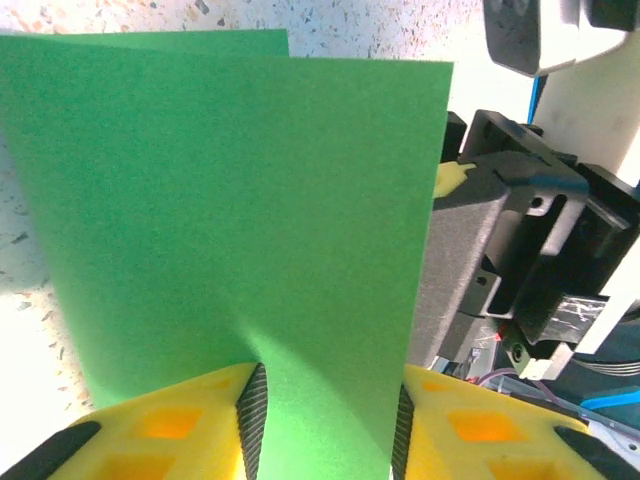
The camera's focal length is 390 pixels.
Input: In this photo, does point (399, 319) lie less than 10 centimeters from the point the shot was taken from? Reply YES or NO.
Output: YES
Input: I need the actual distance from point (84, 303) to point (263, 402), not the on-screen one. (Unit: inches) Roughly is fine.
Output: 2 inches
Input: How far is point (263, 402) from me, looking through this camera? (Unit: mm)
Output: 89 millimeters
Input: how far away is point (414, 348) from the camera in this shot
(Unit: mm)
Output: 112 millimeters
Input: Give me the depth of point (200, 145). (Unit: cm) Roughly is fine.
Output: 7 centimeters
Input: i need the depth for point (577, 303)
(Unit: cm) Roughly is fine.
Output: 9 centimeters
